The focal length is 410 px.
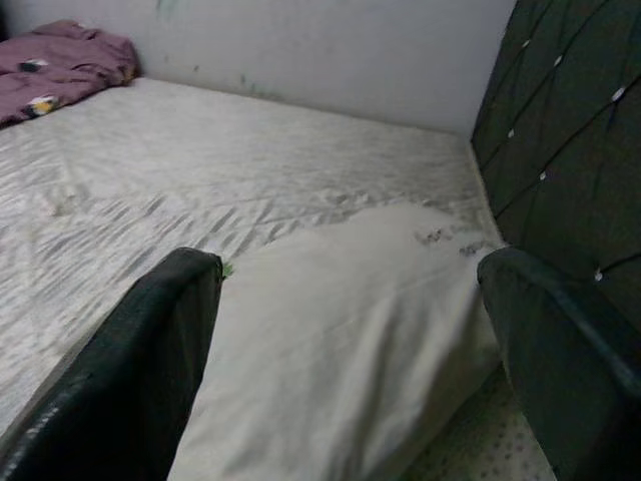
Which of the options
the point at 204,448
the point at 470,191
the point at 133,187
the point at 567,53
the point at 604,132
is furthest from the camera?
the point at 470,191

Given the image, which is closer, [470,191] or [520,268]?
[520,268]

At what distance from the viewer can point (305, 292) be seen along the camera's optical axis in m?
0.436

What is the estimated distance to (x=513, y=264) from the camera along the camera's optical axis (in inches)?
3.52

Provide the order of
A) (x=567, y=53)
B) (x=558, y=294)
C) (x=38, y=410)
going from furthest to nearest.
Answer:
(x=567, y=53), (x=558, y=294), (x=38, y=410)

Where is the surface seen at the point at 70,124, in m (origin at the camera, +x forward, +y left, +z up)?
(1.117, 0.684, 0.307)

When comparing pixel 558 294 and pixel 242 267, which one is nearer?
pixel 558 294

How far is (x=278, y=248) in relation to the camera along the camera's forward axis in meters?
0.529

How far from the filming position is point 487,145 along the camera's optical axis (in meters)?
1.117

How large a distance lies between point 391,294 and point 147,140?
89.0 cm

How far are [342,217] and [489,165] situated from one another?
17.59 inches

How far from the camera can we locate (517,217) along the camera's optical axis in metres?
0.793

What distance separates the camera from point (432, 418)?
391mm

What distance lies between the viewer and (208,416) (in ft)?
1.100

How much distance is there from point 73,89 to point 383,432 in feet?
4.546

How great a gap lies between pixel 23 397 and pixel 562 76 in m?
0.945

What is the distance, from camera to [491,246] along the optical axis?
577mm

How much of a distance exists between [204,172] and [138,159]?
0.555ft

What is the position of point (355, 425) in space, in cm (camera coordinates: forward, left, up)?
(34.3, -2.9, -15.8)

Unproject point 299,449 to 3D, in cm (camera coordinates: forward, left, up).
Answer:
(31.9, 1.6, -16.6)

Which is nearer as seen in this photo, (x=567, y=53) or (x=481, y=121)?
(x=567, y=53)

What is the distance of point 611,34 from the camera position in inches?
23.61

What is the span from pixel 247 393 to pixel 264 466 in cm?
5.9
